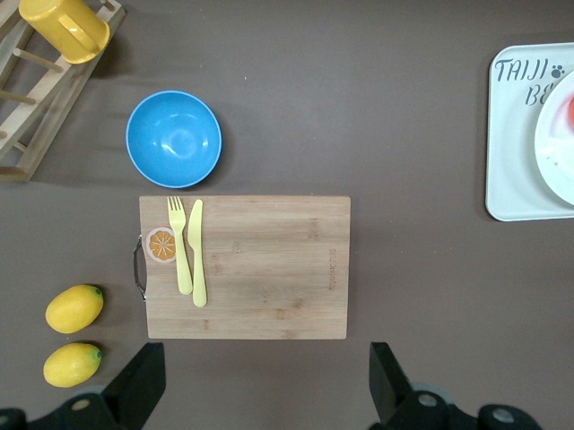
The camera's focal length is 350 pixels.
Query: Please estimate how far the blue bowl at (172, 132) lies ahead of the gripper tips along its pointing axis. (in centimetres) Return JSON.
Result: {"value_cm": 36.7}
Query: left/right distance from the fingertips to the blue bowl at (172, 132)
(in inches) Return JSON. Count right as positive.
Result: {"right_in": -6.5}
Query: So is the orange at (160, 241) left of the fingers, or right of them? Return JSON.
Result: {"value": "left"}
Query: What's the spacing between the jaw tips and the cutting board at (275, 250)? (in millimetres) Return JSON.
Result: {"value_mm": 387}
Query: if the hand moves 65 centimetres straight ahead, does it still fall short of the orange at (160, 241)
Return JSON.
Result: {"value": false}
